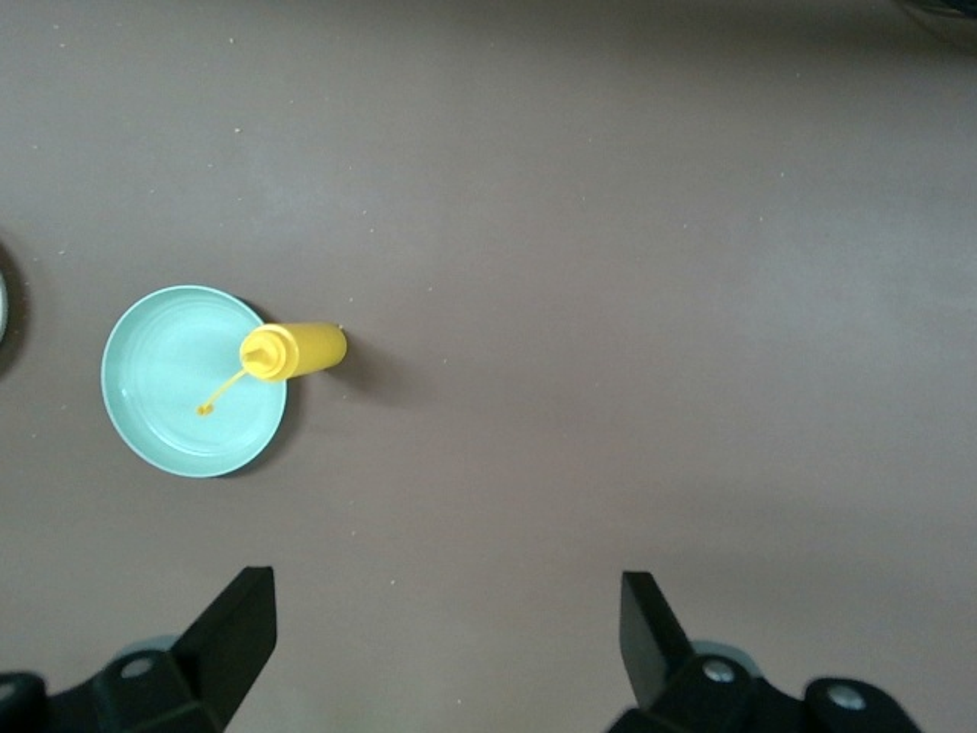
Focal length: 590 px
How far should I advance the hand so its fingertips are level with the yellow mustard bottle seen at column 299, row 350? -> Looks like 35.6 cm.
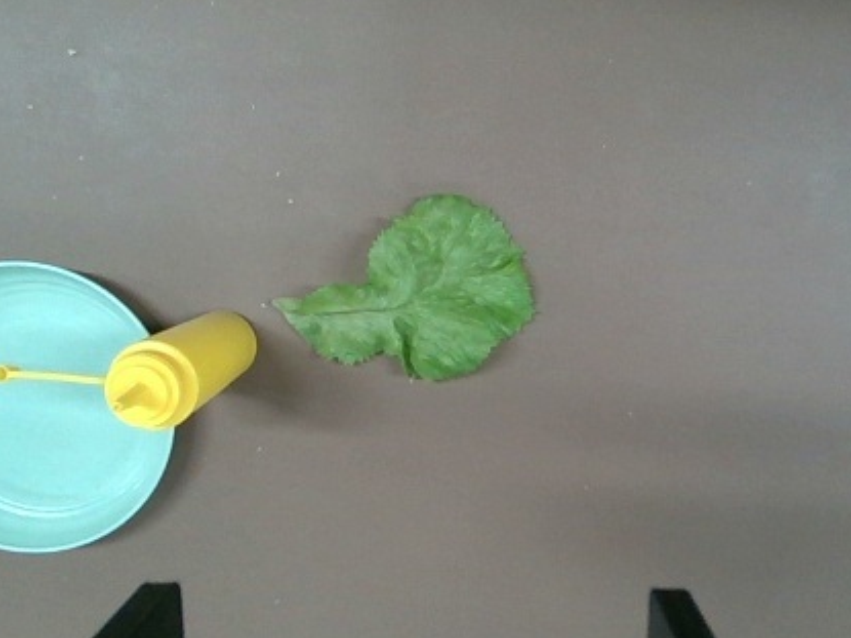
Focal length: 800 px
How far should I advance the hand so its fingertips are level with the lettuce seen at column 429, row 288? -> Looks like 38.1 cm.
